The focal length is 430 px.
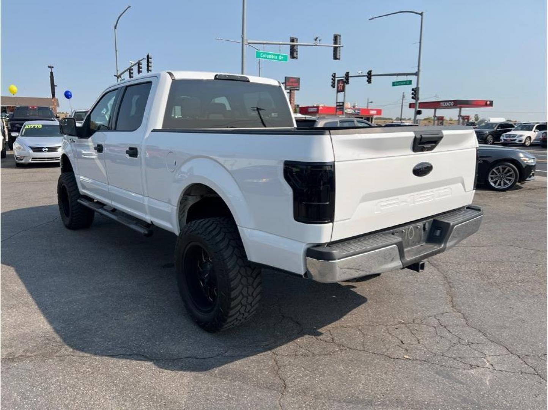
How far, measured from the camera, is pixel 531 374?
2.77m

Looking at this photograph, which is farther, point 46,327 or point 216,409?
point 46,327

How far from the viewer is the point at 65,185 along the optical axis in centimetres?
618

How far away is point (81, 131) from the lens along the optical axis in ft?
17.7

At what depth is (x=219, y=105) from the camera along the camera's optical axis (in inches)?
176

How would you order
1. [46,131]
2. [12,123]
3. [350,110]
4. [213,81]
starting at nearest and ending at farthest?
1. [213,81]
2. [46,131]
3. [12,123]
4. [350,110]

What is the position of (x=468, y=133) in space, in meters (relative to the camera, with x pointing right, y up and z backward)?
(1.54, 0.57, -3.40)

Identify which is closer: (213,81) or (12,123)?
(213,81)

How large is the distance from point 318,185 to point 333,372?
4.13 feet

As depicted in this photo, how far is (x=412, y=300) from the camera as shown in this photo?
391 cm

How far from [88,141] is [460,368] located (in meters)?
4.70

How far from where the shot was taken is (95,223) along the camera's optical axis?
6.75 meters

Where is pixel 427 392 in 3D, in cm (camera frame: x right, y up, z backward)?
(93, -113, -258)

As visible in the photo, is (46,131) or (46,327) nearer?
(46,327)

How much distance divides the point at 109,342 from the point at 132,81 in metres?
2.76

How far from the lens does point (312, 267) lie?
2508 millimetres

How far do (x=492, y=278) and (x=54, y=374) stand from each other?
4.09m

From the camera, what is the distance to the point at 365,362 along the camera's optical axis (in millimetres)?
2904

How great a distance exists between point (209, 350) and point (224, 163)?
1333 mm

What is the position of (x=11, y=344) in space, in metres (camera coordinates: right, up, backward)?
(-1.91, -1.01, -3.13)

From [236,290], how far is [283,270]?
17.0 inches

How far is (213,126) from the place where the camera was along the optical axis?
441 centimetres

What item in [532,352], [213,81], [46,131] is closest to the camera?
[532,352]
